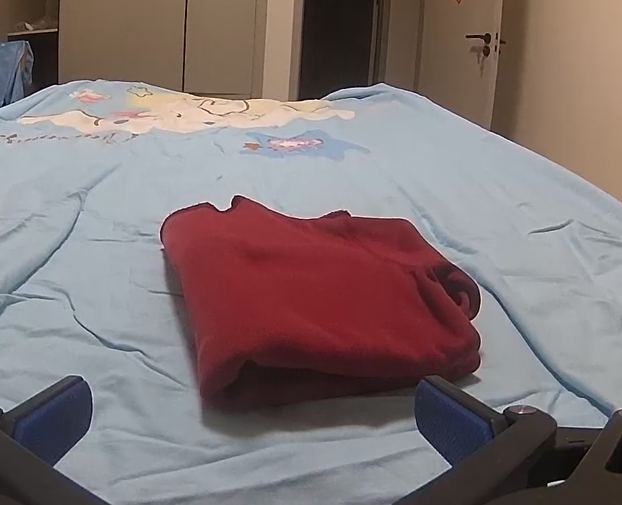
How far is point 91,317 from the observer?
0.341 meters

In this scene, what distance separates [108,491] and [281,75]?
9.640 feet

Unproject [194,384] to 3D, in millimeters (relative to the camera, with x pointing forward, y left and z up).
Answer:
(300, 72, -83)

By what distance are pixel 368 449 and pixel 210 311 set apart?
12.7cm

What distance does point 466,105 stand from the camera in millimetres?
2463

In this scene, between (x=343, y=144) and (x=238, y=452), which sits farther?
(x=343, y=144)

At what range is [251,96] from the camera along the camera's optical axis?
115.11 inches

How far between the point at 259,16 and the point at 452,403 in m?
3.023

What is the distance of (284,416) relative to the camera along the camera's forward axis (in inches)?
11.26

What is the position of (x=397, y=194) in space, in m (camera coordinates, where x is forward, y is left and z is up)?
(0.708, -0.125, 0.083)

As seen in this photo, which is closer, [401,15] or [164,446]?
[164,446]

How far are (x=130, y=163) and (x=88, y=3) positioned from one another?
2.500 metres

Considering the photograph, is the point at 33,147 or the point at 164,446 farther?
the point at 33,147

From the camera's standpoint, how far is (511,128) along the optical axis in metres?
2.644

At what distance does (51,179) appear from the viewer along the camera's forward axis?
2.106 feet

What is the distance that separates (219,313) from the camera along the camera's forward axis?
298 mm

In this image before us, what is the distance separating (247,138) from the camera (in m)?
1.016

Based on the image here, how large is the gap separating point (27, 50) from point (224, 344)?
9.128 ft

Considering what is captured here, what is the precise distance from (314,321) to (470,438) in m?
0.200

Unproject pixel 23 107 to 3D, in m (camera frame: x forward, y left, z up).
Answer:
(1.267, 0.844, 0.440)

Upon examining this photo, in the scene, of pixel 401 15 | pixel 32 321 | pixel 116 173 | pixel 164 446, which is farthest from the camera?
pixel 401 15

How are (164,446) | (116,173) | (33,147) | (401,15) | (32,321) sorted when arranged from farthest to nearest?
(401,15) > (33,147) > (116,173) > (32,321) > (164,446)

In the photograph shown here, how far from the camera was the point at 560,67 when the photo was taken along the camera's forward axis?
2.174 meters
